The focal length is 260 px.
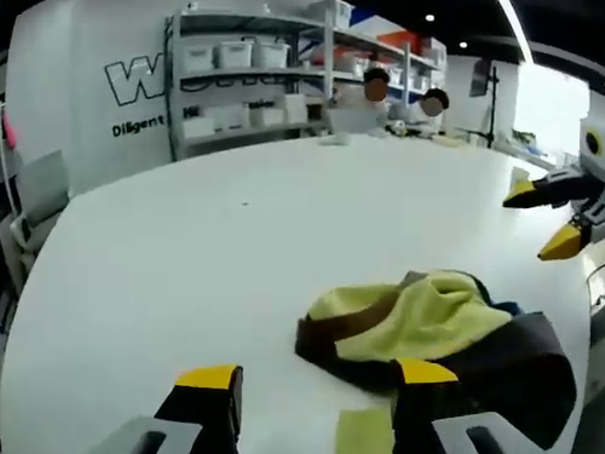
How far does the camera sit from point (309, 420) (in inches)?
5.67

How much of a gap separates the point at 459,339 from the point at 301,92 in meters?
3.305

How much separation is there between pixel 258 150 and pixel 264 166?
26.4cm

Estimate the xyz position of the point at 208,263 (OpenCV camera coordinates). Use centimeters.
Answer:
(-12.2, 4.6, 31.7)

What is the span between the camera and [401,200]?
19.59 inches

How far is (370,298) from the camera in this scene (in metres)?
0.203

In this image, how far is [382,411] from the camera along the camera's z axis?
0.461 feet

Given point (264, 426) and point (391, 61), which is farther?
point (391, 61)

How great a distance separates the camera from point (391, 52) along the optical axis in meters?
2.917

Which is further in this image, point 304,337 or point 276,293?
point 276,293

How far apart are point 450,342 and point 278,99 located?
2719 mm

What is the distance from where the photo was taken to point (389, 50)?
2.791 metres

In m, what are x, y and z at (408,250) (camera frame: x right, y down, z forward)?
(0.147, 0.030, 0.335)

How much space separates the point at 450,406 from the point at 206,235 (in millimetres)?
381

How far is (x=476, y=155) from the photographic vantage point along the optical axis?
3.686 ft

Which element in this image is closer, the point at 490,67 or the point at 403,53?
the point at 490,67

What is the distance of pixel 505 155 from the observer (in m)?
1.345

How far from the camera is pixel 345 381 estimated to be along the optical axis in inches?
6.76

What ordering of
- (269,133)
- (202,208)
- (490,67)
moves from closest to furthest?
(202,208) < (490,67) < (269,133)

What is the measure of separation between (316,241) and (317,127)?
2.607 m

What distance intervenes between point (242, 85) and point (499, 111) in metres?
4.879

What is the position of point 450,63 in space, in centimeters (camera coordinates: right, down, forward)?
(309.7, -360.3, 401.3)

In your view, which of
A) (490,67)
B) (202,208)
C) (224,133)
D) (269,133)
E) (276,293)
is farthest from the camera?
(269,133)
